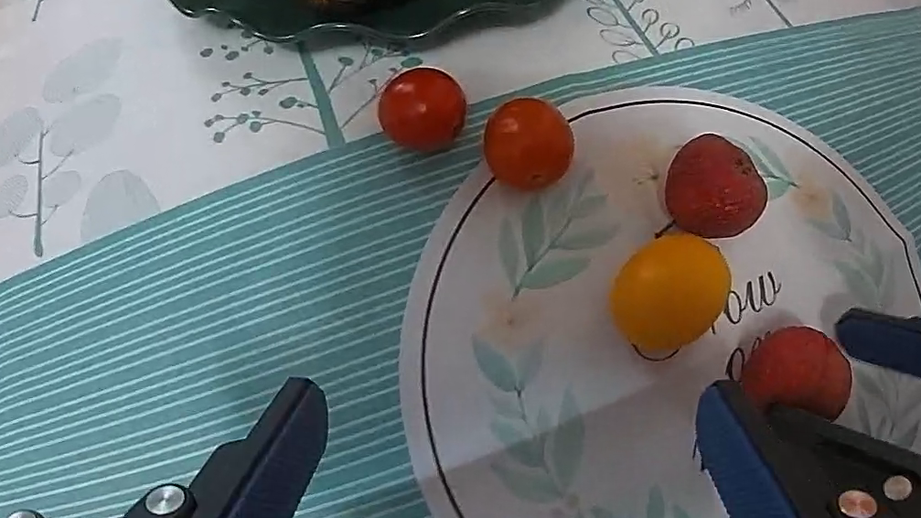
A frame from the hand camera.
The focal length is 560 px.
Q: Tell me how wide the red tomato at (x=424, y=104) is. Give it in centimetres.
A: 2.8
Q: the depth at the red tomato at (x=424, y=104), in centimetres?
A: 16.9
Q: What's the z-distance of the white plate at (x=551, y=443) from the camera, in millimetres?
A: 155
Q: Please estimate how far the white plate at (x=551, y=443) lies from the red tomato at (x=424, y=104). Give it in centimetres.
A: 10.8
